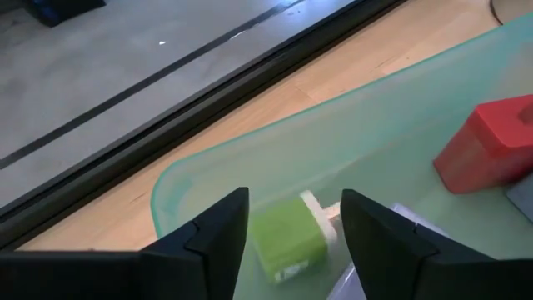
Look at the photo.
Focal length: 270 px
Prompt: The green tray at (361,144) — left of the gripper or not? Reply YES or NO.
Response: NO

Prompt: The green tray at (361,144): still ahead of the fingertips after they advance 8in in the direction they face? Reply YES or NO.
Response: NO

